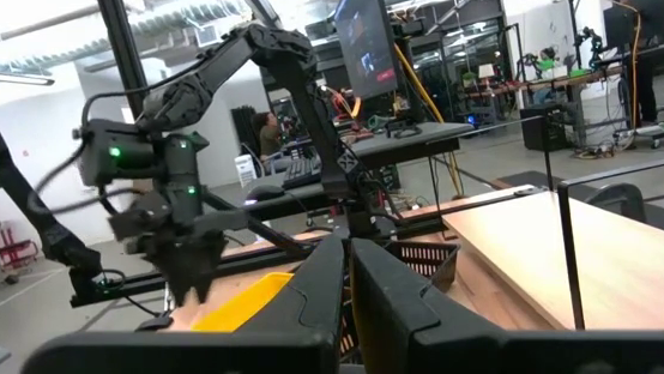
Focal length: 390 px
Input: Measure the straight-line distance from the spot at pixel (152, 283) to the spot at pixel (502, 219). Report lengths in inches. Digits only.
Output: 27.4
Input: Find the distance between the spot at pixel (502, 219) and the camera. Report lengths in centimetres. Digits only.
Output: 65.0
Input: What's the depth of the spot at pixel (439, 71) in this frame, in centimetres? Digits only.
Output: 464.8
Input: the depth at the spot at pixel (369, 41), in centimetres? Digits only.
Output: 122.0
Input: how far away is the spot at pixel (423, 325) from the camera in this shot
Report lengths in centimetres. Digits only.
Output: 6.1
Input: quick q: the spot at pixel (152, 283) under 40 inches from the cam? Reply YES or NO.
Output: YES.
